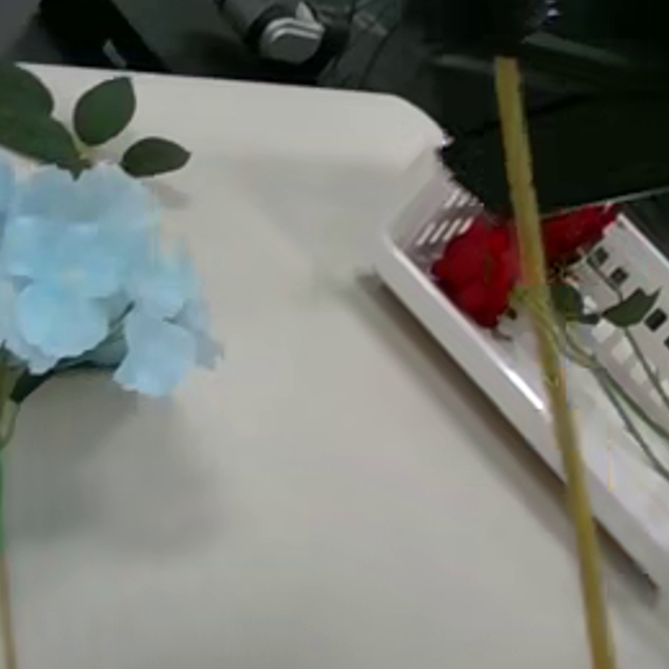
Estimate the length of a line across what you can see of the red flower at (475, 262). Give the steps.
Physical span ≈ 6.0 cm
Edges: (448, 244), (514, 288)
Apparent span = √((514 − 448)² + (288 − 244)²) = 79 px
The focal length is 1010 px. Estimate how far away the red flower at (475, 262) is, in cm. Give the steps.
Depth = focal length × physical span ÷ apparent span = 1010 × 6.0 ÷ 79 = 76.7 cm
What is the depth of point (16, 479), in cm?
39.8
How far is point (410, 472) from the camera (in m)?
0.590
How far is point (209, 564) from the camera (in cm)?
43.3
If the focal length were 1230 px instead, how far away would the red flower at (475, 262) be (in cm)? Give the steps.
Depth = focal length × physical span ÷ apparent span = 1230 × 6.0 ÷ 79 = 93.4 cm
